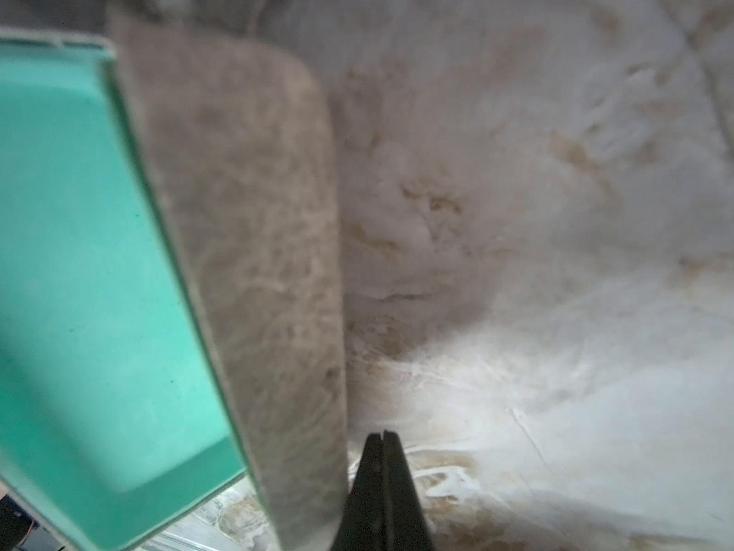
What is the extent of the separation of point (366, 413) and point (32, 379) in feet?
0.36

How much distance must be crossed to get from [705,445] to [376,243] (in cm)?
11.8

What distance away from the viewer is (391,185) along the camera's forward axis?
0.264 ft

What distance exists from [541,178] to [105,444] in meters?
0.17

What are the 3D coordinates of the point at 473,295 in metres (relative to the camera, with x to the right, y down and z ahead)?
(0.031, 0.005, 0.089)

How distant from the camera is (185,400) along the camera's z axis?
13.5 centimetres

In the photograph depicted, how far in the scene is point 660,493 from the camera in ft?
0.35

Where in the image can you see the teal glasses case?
[68,287]

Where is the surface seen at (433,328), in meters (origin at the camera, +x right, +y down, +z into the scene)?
(0.022, 0.016, 0.099)

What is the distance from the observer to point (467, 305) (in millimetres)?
91

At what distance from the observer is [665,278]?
0.07 meters

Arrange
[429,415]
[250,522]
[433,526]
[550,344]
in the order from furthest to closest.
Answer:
[250,522] → [433,526] → [429,415] → [550,344]

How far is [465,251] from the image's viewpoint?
83mm

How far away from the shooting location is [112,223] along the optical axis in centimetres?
9.6

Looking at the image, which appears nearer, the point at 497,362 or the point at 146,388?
the point at 497,362

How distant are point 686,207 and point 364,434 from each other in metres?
0.13

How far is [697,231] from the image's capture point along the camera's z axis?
6.5cm

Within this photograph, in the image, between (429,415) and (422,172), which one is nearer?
(422,172)
